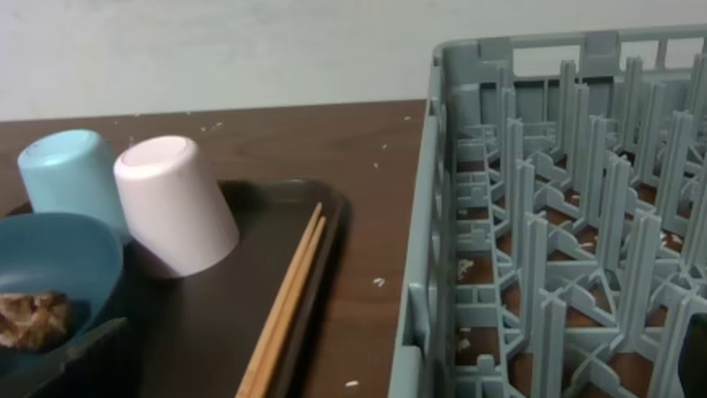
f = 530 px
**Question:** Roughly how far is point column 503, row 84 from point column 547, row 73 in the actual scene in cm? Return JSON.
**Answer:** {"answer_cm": 6.0}

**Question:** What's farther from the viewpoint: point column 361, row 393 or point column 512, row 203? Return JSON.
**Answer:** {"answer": "point column 512, row 203"}

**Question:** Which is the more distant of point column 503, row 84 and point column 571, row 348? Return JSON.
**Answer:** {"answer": "point column 503, row 84"}

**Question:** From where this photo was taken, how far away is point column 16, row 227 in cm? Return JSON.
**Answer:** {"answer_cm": 40.0}

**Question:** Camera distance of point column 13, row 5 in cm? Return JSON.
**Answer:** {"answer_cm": 63.6}

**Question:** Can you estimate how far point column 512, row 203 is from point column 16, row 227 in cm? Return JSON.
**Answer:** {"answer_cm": 35.6}

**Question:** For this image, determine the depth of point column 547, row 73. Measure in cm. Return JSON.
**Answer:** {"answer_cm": 47.6}

